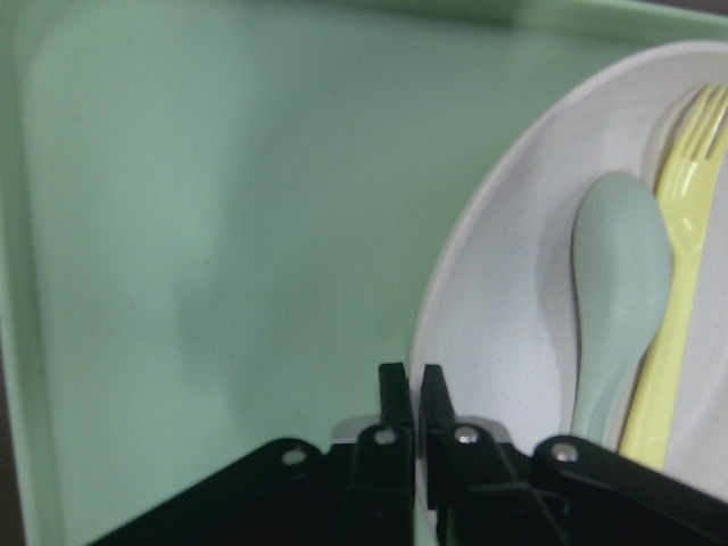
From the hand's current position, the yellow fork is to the right.
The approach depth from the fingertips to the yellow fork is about 56 millimeters.
